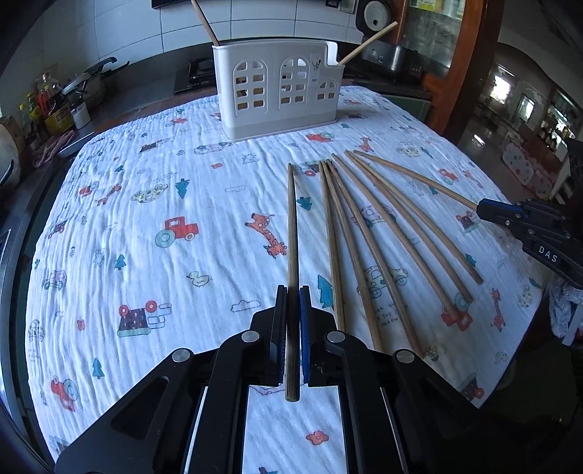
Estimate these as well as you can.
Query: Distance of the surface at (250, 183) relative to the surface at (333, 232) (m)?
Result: Approximately 0.107 m.
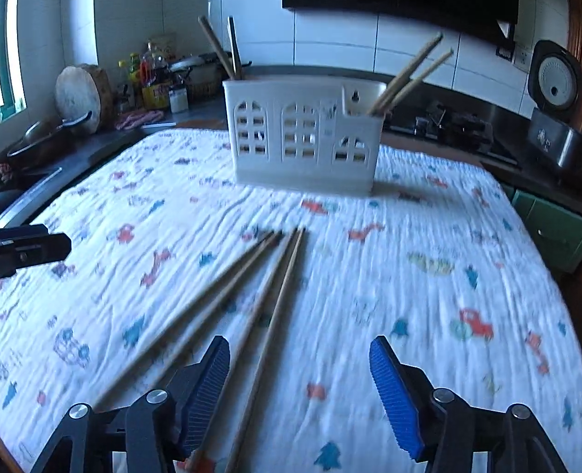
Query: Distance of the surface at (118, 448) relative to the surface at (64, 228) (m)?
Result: Approximately 0.400 m.
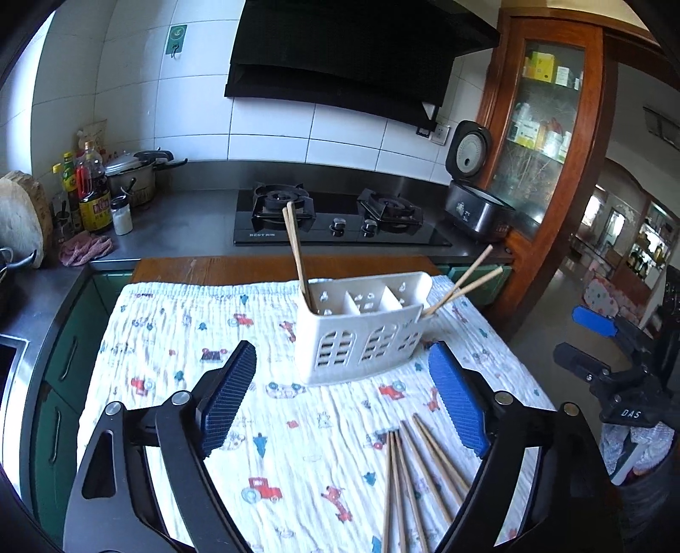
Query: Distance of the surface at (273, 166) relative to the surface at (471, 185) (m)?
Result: Approximately 0.910 m.
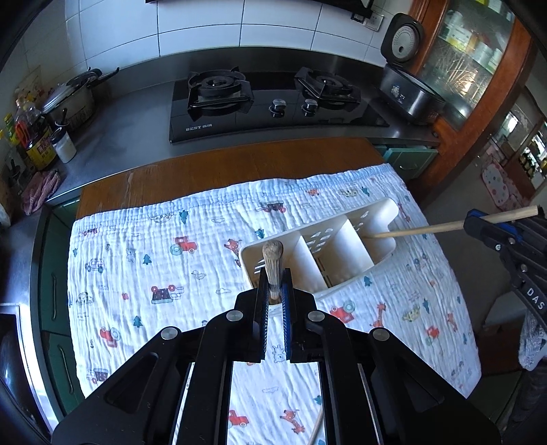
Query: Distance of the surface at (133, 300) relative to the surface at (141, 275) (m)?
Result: Approximately 0.043 m.
